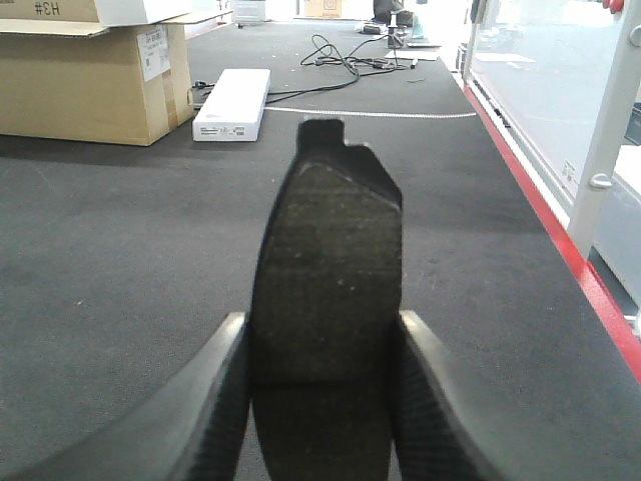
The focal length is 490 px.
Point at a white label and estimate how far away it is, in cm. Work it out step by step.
Pixel: (152, 42)
Opposite edges: (151, 32), (158, 74)
Apparent size = sqrt((158 - 151)**2 + (74 - 32)**2) = 43 px
Real size ~ 8.5 cm
Distance = focal length * real size / apparent size = 490 * 8.5 / 43 = 96.9 cm
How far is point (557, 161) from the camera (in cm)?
87.4
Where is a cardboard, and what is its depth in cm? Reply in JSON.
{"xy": [76, 89], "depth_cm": 102.8}
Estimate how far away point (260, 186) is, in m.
0.90
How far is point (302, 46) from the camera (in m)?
2.29
